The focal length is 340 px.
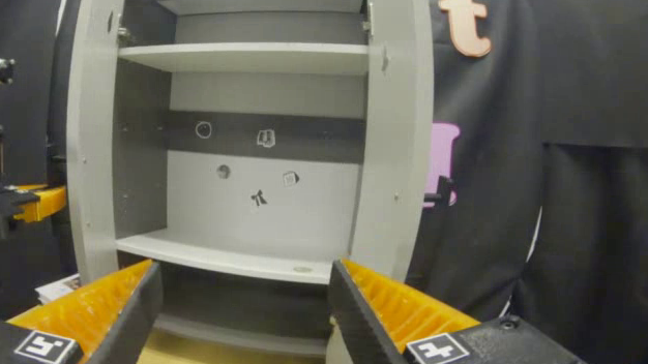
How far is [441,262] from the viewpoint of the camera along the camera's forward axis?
569mm

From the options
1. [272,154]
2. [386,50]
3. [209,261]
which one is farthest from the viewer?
[272,154]

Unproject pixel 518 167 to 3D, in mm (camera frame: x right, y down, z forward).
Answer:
(363, -16, 539)

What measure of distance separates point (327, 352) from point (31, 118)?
2.131 feet

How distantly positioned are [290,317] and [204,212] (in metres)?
0.209

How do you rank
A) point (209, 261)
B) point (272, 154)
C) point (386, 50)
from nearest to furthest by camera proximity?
point (386, 50) < point (209, 261) < point (272, 154)

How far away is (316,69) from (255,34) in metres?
0.107

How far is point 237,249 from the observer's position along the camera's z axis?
38.8cm

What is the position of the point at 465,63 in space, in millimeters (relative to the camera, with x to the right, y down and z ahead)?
(261, -220, 516)

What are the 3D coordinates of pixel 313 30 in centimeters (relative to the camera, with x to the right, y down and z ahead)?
(-0.6, -22.0, 38.8)

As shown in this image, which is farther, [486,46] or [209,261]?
[486,46]

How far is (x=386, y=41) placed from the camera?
8.64 inches

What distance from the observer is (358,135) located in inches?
17.44

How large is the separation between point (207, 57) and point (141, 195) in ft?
0.721

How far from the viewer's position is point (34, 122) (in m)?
0.430

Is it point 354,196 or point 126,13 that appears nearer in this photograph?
point 126,13

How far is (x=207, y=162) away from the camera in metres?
0.441

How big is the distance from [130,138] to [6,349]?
35.5cm

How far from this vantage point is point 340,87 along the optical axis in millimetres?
423

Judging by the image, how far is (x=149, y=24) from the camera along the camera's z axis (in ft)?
1.039

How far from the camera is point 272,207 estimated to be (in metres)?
0.463

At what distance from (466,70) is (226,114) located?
0.416 m
